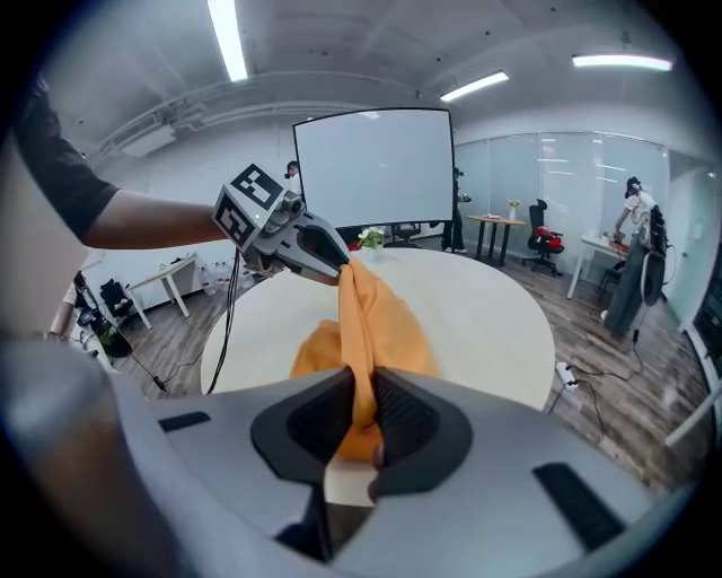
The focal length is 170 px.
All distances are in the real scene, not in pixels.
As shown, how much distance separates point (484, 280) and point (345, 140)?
4.125ft

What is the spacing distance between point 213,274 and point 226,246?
539 millimetres

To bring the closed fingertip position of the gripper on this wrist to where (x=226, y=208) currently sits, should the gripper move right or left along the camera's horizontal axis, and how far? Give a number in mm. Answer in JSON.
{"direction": "left", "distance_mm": 161}

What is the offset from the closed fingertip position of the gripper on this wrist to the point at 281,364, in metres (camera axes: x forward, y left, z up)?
(0.173, 0.150, -0.091)

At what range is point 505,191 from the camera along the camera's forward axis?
2446 mm

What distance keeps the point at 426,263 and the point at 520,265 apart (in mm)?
2844

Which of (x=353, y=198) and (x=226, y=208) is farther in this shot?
(x=353, y=198)

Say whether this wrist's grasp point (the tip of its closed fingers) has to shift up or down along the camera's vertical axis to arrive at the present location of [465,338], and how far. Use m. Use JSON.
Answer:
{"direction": "down", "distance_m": 0.047}

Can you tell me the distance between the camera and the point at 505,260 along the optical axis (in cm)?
251.9

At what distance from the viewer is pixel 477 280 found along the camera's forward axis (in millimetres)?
496

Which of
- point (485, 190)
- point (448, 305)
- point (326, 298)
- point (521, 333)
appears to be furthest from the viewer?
point (485, 190)

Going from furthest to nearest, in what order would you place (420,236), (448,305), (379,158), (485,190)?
(420,236), (485,190), (379,158), (448,305)

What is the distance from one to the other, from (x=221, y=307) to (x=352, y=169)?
2.421 meters

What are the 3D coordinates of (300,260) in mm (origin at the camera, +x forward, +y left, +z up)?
(214, 87, 34)

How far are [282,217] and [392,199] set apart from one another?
3.810ft

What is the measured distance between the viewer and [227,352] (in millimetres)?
302

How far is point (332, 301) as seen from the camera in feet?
1.543

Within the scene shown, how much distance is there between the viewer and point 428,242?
3.940 metres

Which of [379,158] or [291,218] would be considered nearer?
[291,218]

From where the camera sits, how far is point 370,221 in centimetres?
127.1

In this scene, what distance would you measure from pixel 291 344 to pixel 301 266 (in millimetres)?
195

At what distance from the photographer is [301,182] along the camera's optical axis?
3.763ft

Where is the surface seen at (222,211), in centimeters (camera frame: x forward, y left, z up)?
(16.2, 17.6, 9.1)

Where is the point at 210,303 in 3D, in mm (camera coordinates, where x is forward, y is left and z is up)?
(2113, 2455, -270)

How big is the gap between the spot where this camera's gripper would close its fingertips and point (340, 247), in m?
0.177

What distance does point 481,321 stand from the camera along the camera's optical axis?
327mm

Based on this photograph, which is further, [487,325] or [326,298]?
[326,298]
